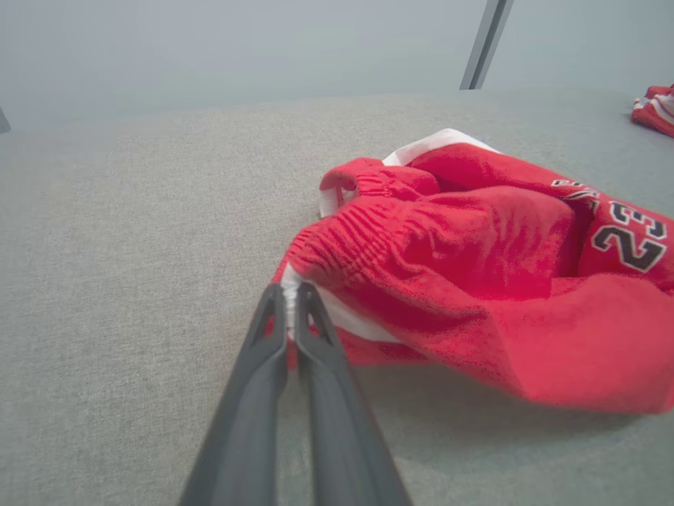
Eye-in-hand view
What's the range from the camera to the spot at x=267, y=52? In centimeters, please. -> 64.0 cm
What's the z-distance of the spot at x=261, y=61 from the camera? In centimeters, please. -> 64.5 cm
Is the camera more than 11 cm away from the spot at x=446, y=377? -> yes
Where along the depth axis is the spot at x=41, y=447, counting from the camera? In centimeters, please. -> 13.2 cm
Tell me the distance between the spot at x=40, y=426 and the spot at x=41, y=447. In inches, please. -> 0.4 in
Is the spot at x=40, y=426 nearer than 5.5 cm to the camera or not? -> no
